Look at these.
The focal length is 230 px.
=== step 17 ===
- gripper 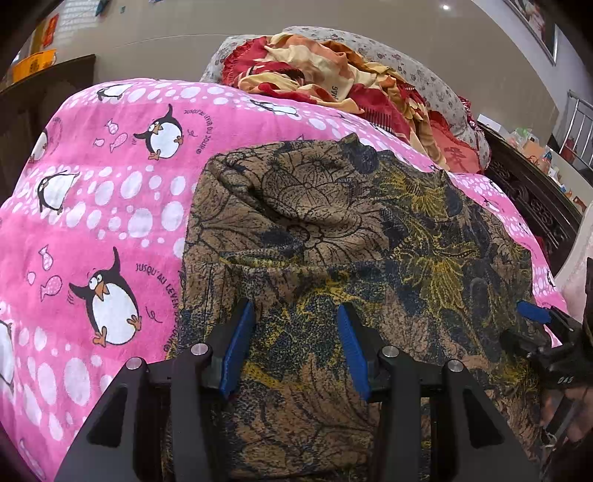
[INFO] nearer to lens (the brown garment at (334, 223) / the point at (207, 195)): the point at (207, 195)
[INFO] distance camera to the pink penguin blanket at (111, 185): 124 mm
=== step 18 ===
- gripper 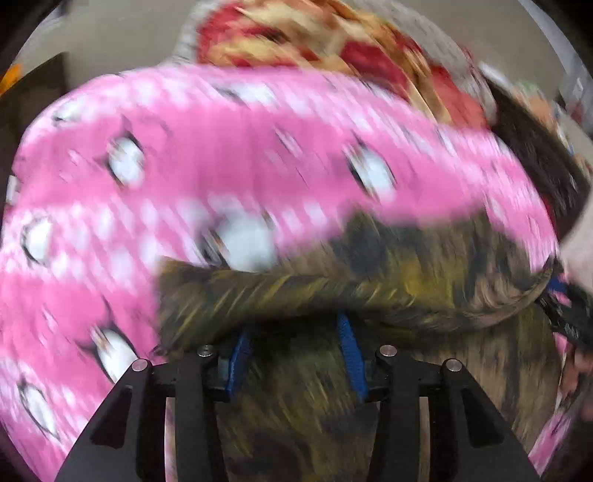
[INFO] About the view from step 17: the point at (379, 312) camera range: 122 mm
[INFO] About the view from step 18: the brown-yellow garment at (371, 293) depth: 106 mm
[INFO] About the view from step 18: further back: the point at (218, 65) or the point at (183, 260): the point at (218, 65)
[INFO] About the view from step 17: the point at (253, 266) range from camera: 115 mm
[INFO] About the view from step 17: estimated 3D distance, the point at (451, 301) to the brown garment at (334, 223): 107 mm
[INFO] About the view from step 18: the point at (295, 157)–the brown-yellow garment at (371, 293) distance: 101 mm
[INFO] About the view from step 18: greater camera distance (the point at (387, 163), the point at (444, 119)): the point at (444, 119)
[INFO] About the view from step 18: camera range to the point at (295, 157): 148 mm
